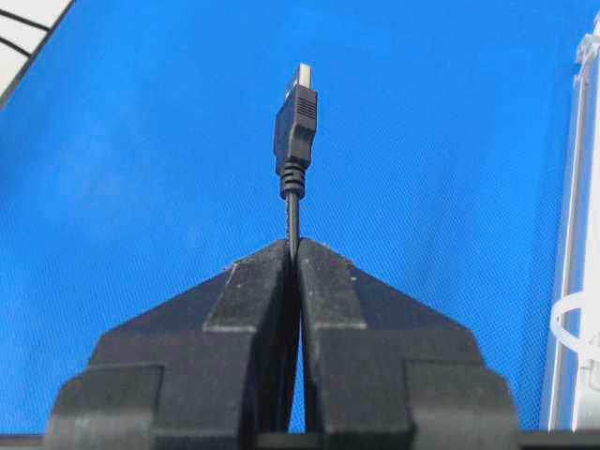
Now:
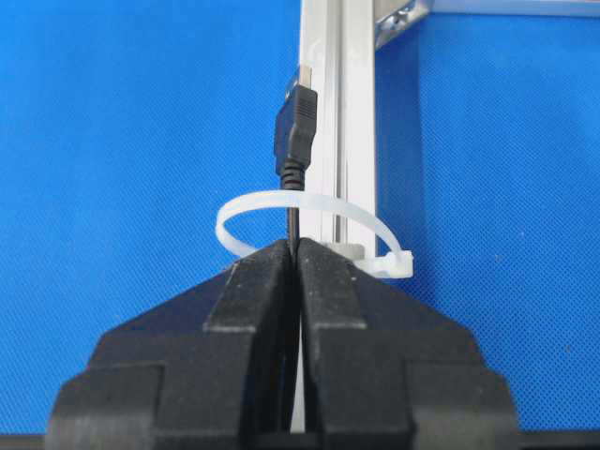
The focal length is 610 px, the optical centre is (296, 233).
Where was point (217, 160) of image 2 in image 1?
[481, 226]
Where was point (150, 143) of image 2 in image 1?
[417, 195]
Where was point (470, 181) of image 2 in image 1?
out of view
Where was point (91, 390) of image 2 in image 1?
on the gripper
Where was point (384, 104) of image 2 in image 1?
out of view
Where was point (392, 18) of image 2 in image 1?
out of view
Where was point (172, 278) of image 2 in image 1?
hidden
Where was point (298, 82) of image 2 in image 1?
moved
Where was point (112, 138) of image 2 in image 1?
[381, 181]
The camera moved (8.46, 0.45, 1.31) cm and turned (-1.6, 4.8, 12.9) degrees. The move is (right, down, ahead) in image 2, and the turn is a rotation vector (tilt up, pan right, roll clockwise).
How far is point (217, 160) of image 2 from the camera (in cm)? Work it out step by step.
In image 1: (481, 226)
Lens distortion: small
Corrected for the turn = (481, 226) rotated by (1.6, -4.8, -12.9) degrees = (419, 175)
Disparity in x = 419 − 217 = 202 px
Pixels from centre = 419 − 296 = 123 px
Depth = (focal length × move right − pixels from centre × move ahead) ÷ disparity = (610 × 8.46 − 123 × 1.31) ÷ 202 = (5160.6 − 161.13) ÷ 202 = 4999.47 ÷ 202 = 24.7 cm
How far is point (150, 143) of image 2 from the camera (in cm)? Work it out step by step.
In image 1: (417, 195)
Lens distortion: small
Corrected for the turn = (417, 195) rotated by (1.6, -4.8, -12.9) degrees = (352, 158)
Disparity in x = 352 − 150 = 202 px
Pixels from centre = 352 − 296 = 56 px
Depth = (focal length × move right − pixels from centre × move ahead) ÷ disparity = (610 × 8.46 − 56 × 1.31) ÷ 202 = (5160.6 − 73.36) ÷ 202 = 5087.24 ÷ 202 = 25.2 cm
